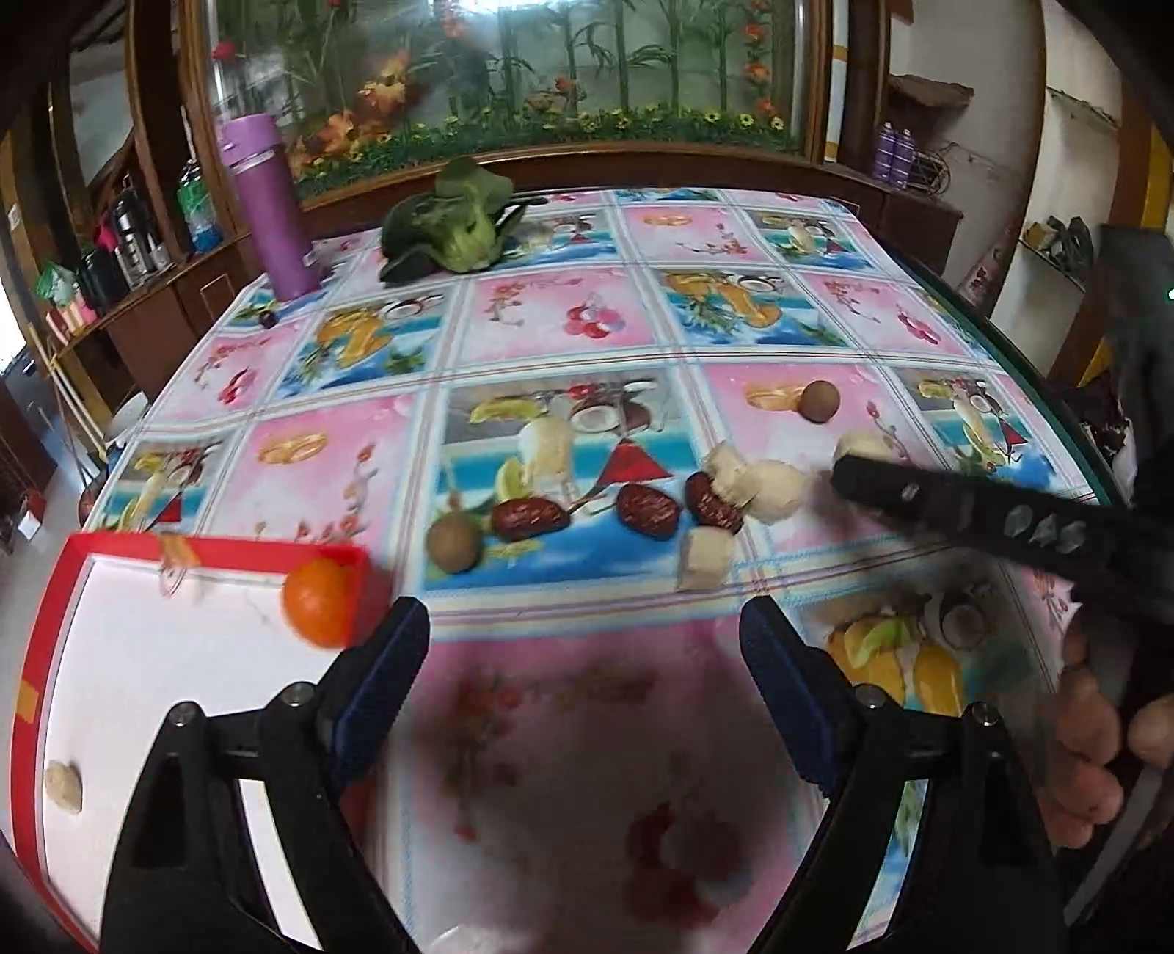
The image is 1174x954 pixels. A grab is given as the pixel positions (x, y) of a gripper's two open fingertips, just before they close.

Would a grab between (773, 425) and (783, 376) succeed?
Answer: No

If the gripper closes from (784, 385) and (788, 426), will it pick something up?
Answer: No

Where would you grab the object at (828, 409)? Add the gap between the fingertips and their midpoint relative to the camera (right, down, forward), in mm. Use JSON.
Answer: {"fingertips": [[770, 403], [860, 419]], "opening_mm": 55, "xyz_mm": [128, -40, 220]}

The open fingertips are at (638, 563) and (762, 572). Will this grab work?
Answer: Yes

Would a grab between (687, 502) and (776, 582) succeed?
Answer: No

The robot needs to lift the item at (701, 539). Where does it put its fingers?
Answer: [[651, 568], [750, 567]]

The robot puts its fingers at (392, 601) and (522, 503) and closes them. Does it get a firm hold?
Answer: No

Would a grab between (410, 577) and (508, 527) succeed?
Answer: No

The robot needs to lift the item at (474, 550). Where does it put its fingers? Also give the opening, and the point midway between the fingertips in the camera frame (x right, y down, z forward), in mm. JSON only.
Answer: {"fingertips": [[442, 622], [473, 493]], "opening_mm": 61, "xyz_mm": [-50, 28, 175]}

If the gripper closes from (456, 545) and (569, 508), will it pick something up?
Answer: No

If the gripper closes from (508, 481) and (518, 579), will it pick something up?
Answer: Yes

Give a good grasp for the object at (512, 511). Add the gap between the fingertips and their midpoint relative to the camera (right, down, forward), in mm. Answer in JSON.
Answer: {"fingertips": [[525, 492], [535, 559]], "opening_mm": 34, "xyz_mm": [-21, 16, 184]}

